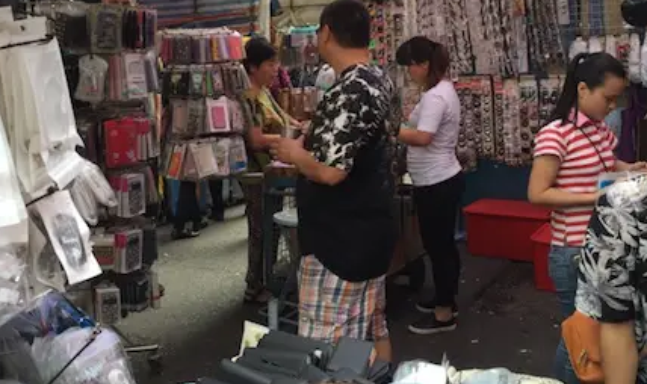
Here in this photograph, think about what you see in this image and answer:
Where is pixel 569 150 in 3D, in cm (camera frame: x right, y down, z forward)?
(95, -16, 322)

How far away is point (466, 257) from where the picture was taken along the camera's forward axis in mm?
6467

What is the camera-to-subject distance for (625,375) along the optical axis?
211cm

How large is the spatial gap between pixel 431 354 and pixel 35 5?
2680mm

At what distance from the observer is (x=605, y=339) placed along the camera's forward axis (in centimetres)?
212

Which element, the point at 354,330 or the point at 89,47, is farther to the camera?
the point at 89,47

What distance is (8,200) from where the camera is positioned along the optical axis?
5.18ft

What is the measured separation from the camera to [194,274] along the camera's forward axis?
247 inches

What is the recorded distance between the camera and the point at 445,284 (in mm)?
4887

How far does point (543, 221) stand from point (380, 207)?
3.30 m

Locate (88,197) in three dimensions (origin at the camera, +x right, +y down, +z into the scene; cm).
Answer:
(-98, 2, 351)

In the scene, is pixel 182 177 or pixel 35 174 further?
pixel 182 177

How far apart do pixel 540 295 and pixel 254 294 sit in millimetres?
1883

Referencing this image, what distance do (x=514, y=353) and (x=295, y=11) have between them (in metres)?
6.56

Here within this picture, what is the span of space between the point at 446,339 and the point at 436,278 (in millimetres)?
353

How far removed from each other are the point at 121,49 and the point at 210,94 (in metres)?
0.91

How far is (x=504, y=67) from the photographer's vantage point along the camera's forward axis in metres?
6.46

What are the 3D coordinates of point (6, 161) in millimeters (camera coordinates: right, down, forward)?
(-600, -59, 1587)

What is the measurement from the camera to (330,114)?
9.58 feet

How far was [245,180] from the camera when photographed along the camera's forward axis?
5.22 m

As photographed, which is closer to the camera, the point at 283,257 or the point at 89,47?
the point at 89,47

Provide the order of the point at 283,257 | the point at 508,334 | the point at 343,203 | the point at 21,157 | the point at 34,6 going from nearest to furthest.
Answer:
the point at 21,157 < the point at 343,203 < the point at 34,6 < the point at 508,334 < the point at 283,257

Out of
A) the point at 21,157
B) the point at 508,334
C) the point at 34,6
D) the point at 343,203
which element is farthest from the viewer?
the point at 508,334
